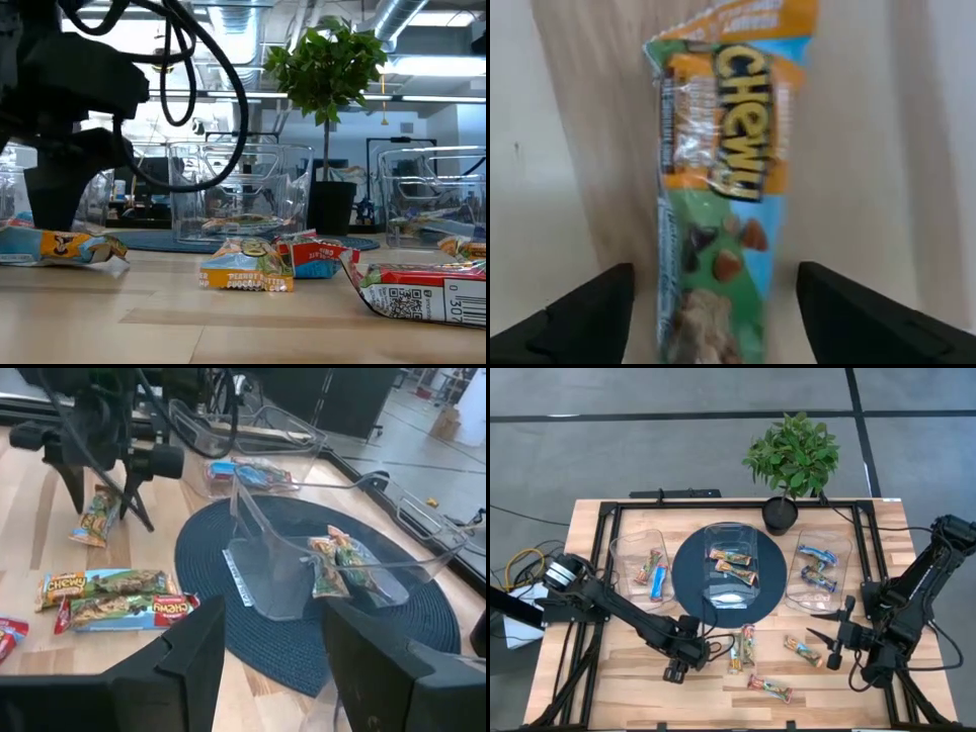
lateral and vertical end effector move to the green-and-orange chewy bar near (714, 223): Left by 0.3 centimetres, then up by 2.3 centimetres
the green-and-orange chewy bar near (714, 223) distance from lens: 8.8 centimetres
